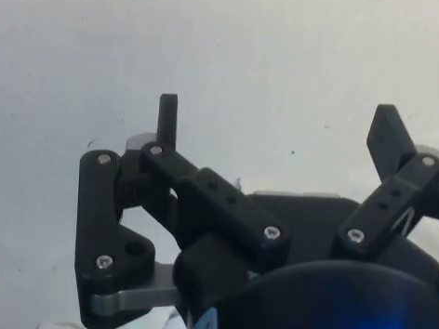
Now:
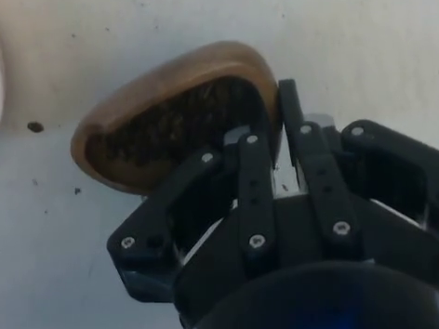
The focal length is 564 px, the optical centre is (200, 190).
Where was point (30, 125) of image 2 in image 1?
out of view
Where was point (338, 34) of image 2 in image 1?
out of view
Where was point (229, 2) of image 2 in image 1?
out of view
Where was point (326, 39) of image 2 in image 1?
out of view
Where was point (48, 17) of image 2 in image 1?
out of view
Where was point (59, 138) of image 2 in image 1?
out of view
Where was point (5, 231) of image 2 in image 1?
out of view
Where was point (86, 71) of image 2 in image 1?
out of view
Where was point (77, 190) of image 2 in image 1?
out of view
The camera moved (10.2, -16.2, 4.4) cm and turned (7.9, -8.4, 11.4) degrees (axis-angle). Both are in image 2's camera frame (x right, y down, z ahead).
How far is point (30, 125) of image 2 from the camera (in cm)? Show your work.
In image 1: out of view, so can't triangulate
Depth ≈ 36.4 cm
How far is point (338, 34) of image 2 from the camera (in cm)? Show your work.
In image 1: out of view, so can't triangulate
Depth ≈ 33.3 cm
